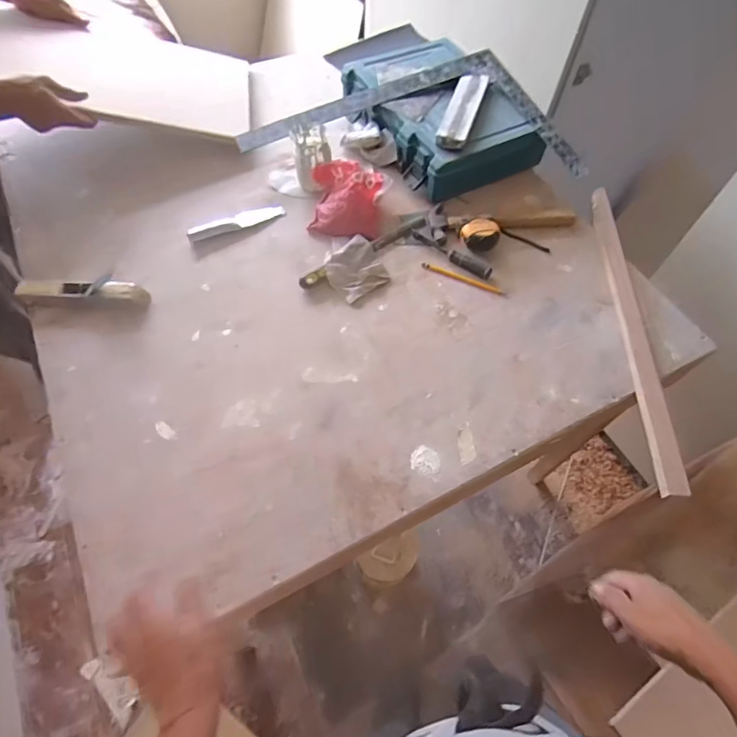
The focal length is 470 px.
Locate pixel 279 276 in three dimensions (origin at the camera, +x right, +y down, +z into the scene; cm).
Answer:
(-16.6, -17.3, 88.7)

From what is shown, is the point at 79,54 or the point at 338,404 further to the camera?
the point at 79,54

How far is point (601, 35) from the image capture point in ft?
3.610

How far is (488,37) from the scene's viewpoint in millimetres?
1416

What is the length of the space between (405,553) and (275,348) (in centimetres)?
68.8

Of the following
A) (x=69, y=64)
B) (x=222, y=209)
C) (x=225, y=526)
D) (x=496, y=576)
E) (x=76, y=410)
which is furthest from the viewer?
(x=496, y=576)

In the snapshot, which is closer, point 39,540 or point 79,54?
point 79,54

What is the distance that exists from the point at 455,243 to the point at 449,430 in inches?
15.24

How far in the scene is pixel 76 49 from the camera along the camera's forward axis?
3.614ft

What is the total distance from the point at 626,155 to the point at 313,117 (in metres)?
0.814

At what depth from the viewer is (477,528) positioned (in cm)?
139.9

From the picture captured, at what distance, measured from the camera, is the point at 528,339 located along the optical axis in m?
0.827

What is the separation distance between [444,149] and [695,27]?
54.8cm

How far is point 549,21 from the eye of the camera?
1.189m

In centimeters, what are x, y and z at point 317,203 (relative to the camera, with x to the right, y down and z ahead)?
(-10.5, -34.0, 97.3)

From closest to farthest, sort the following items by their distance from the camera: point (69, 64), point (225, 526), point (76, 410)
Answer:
point (225, 526), point (76, 410), point (69, 64)

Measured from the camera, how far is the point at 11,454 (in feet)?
4.945

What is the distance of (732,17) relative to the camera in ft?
2.800

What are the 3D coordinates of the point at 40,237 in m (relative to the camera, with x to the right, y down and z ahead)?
(-0.621, -0.247, 0.896)

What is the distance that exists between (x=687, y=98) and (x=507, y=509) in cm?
112.2

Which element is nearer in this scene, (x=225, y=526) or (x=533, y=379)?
(x=225, y=526)

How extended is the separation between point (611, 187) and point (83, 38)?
1375 mm

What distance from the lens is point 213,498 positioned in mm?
673
